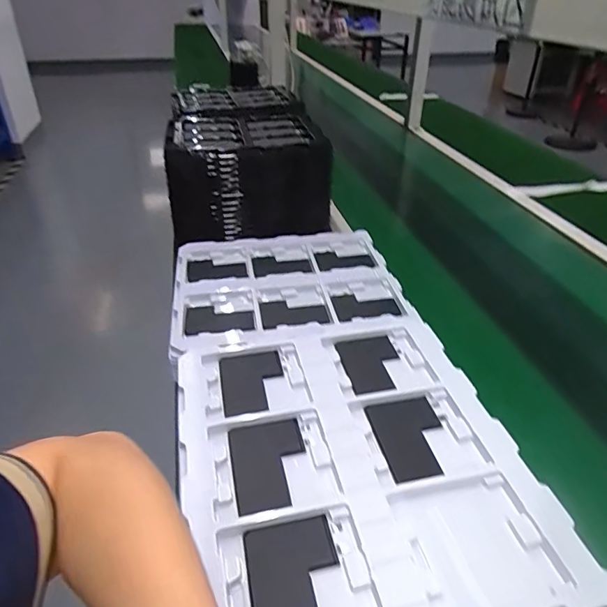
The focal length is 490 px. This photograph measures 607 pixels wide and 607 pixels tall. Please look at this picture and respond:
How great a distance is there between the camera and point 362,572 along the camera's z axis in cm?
33.1

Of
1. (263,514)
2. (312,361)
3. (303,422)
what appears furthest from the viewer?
(312,361)

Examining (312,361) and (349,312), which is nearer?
(312,361)

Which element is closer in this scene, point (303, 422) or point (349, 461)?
point (349, 461)

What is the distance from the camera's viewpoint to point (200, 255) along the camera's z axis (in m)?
0.784

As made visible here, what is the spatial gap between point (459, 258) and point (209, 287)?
656mm

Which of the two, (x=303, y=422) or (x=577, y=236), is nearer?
(x=303, y=422)

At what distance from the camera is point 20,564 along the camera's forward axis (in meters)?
0.250

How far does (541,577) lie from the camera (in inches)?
12.94

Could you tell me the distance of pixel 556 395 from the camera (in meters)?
0.813

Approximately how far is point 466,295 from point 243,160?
593mm

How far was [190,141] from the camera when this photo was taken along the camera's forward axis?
86.0 centimetres

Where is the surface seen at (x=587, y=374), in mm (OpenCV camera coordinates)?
(453, 113, 775)

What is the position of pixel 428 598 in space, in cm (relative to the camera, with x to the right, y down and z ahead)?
(8.1, 19.2, 31.5)

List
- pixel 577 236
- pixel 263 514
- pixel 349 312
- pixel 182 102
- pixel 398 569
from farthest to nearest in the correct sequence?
pixel 182 102, pixel 577 236, pixel 349 312, pixel 263 514, pixel 398 569

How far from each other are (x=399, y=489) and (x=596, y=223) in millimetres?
973

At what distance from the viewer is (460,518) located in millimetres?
366

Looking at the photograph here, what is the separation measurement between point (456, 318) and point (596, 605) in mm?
823

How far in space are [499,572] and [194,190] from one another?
0.679 m

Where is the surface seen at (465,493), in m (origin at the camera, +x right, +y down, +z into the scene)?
(0.128, 0.150, 0.384)

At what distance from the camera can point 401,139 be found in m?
1.650

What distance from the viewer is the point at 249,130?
91.6 cm

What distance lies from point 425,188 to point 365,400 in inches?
42.39
